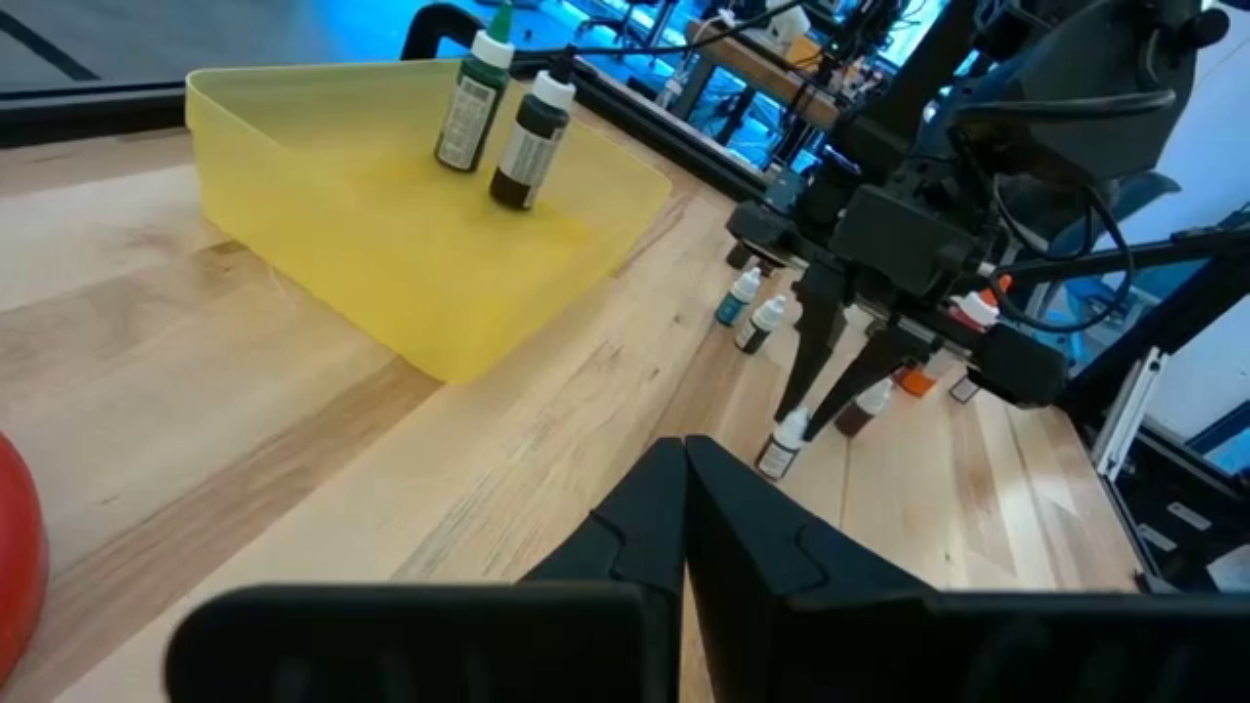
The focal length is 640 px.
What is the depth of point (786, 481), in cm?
37.5
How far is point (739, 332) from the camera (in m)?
0.471
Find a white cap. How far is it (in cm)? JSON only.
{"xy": [553, 90], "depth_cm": 42.3}
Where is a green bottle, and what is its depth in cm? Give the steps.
Location: (483, 69)
Edges: (458, 77), (502, 92)
Span in pixels = √((502 - 458)² + (92 - 77)²) = 46 px
Real span ≈ 3.1 cm
Depth = focal length × real span / span in pixels = 640 × 3.1 / 46 = 43.1 cm
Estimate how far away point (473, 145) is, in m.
0.466
